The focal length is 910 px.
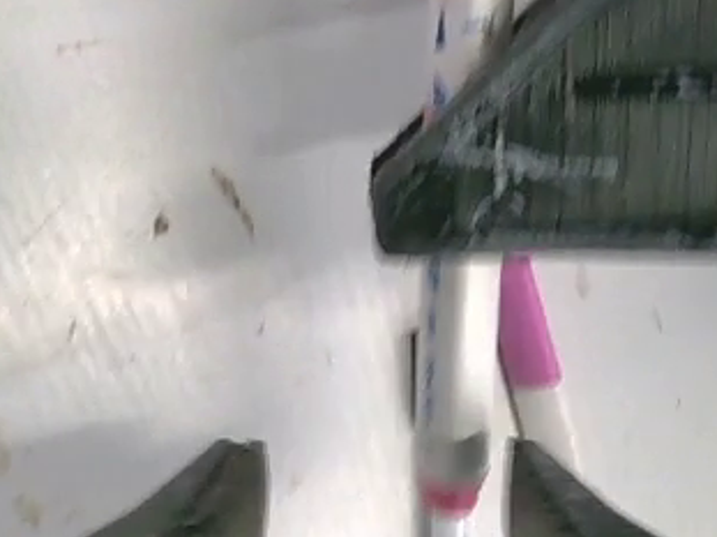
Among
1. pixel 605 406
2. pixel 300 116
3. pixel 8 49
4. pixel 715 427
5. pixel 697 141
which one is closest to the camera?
pixel 697 141

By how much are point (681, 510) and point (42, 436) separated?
0.579 ft

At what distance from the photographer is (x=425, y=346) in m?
0.144

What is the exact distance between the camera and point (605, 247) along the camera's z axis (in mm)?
131

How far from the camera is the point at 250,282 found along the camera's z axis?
189 mm

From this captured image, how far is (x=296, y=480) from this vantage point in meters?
0.193

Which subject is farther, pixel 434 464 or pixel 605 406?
pixel 605 406

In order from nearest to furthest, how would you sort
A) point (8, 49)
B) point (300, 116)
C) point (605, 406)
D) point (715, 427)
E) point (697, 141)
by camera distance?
point (697, 141)
point (8, 49)
point (300, 116)
point (605, 406)
point (715, 427)

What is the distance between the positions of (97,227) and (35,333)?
0.023 m

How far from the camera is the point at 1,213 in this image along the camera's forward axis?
0.166m

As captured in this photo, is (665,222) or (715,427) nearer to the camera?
(665,222)

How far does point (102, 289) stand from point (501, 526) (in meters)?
0.112

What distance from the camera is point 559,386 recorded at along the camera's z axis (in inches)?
8.60

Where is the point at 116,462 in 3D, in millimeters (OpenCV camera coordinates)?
(-47, 38, 174)

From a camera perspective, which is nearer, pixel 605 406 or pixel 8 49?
pixel 8 49

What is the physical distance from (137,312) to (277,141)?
0.047m

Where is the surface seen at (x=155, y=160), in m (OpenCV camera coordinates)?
(-0.040, -0.021, 0.181)

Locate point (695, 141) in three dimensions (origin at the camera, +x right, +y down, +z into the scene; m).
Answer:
(0.047, -0.018, 0.127)

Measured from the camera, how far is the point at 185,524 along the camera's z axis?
102 millimetres

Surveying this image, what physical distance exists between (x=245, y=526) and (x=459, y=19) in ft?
0.253

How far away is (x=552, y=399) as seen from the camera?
0.713ft

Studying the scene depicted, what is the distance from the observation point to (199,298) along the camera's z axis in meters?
0.184

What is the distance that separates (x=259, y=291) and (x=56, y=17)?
65mm
